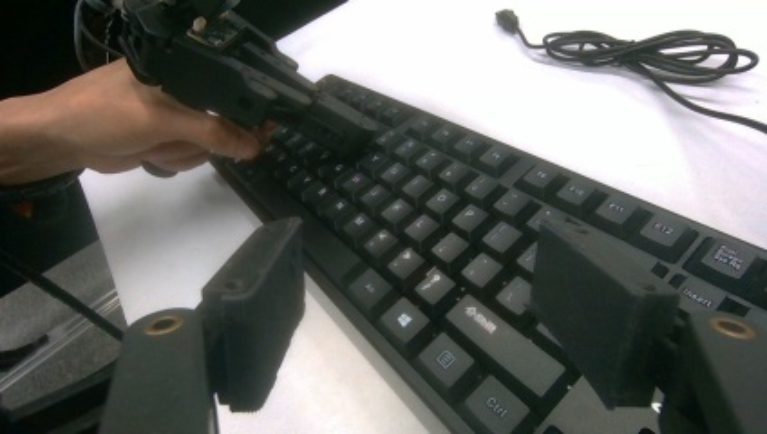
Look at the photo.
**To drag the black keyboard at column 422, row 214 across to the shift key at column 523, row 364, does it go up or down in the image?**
down

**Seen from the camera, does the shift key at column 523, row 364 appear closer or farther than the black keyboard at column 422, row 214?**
closer

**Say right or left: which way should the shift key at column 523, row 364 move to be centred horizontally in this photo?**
left

